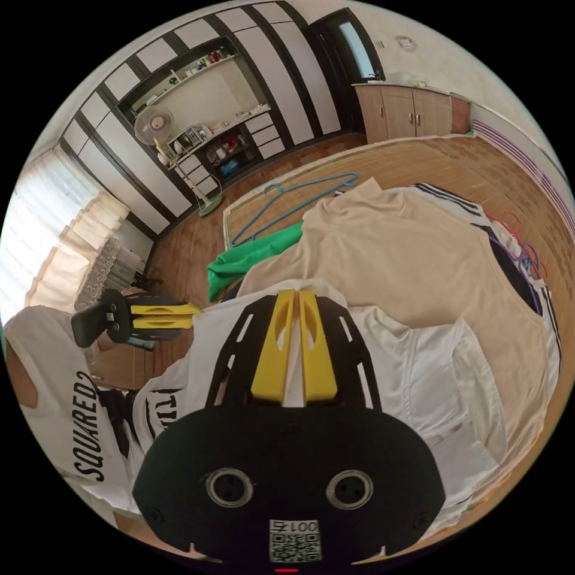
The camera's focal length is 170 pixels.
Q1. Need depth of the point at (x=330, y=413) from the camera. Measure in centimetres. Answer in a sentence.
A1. Measured from the camera, the point at (x=330, y=413) is 4.7 cm away.

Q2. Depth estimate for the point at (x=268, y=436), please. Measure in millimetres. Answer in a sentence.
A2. The z-distance from the camera to the point at (x=268, y=436) is 41 mm.

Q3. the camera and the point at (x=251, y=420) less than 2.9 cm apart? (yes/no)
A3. No

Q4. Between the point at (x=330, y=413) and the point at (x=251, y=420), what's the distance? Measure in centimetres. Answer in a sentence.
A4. distance from the point at (x=330, y=413) to the point at (x=251, y=420) is roughly 2.6 cm

